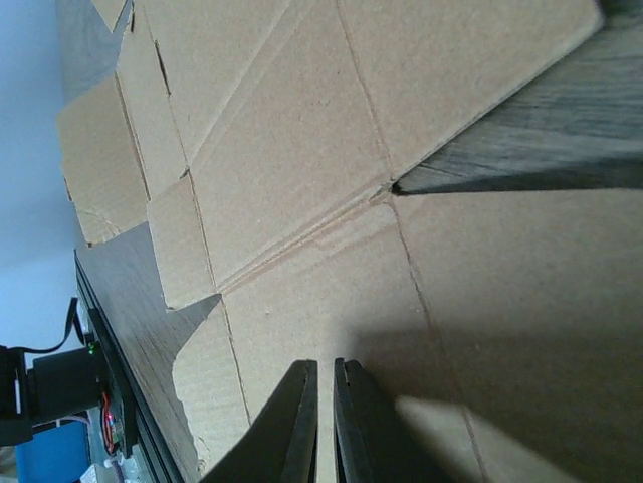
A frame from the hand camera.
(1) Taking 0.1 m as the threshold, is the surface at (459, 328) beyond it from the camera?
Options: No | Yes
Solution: No
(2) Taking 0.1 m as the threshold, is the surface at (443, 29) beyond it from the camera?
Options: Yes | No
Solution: No
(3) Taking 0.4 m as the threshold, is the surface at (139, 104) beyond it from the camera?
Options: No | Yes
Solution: No
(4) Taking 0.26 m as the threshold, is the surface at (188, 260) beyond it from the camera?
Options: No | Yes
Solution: No
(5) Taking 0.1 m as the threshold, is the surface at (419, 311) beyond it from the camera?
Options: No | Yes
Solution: No
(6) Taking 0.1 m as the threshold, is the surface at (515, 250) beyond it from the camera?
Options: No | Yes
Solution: No
